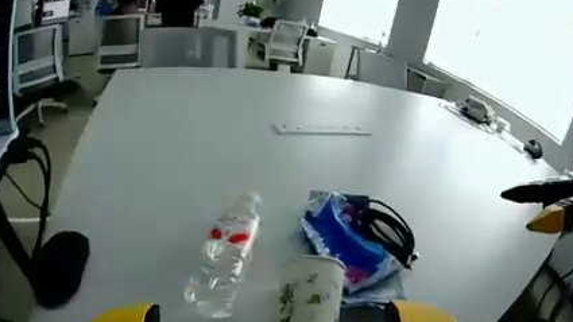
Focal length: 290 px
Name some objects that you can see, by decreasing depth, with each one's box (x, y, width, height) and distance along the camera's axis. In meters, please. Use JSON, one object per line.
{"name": "green potted plant", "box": [237, 0, 27, 26], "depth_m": 3.312}
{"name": "office chair", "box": [264, 20, 45, 51], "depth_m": 3.266}
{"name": "office chair", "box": [97, 15, 49, 56], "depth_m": 2.034}
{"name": "office chair", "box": [345, 46, 62, 44], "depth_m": 1.655}
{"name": "office chair", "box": [140, 27, 97, 40], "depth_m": 1.014}
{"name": "white power strip", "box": [272, 123, 100, 13], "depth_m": 0.676}
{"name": "black coiled cable", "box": [355, 198, 63, 69], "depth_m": 0.426}
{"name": "blue plastic package", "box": [301, 191, 99, 105], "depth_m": 0.372}
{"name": "clear plastic bottle", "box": [185, 191, 75, 127], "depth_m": 0.290}
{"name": "black computer mouse", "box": [32, 232, 57, 78], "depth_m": 0.237}

